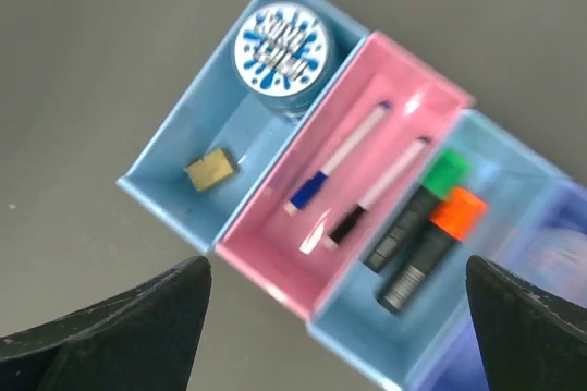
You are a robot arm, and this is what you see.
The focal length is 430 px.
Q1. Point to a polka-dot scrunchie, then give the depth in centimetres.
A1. No polka-dot scrunchie visible.

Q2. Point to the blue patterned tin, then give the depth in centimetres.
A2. (x=281, y=48), 26 centimetres

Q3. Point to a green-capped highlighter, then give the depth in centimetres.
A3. (x=419, y=209), 31 centimetres

